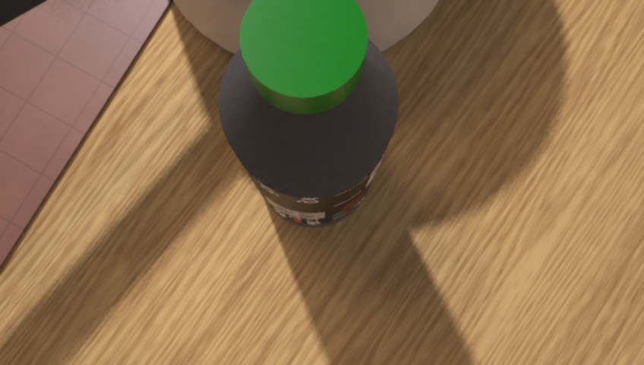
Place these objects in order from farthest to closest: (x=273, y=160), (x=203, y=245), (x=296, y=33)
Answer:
(x=203, y=245) → (x=273, y=160) → (x=296, y=33)

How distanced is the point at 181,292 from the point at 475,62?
18.6 cm

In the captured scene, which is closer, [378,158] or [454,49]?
[378,158]

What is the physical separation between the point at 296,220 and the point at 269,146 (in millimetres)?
105

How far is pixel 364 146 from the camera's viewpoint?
17.3 centimetres

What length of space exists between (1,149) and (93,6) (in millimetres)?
86

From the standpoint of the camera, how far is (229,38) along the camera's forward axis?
282 millimetres

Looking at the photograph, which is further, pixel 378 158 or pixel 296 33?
pixel 378 158

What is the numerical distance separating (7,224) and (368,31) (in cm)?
19.5

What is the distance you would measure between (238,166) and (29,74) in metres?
0.117

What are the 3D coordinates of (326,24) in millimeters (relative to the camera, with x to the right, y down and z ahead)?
(1, -37, 139)

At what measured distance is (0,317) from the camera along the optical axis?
28.1 cm

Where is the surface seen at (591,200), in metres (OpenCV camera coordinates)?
(0.132, 0.009, 0.291)

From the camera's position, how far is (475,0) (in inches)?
12.20

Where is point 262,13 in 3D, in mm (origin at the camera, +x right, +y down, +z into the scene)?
(-14, -40, 139)

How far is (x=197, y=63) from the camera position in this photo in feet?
0.997

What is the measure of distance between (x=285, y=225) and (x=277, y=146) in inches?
4.98

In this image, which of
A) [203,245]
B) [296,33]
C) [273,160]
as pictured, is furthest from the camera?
[203,245]

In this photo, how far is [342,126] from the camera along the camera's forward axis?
16.1 cm

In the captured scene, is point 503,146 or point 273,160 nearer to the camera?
point 273,160

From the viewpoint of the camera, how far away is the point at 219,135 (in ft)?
0.975

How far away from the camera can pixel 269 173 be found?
178 mm

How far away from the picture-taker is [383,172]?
0.293 metres
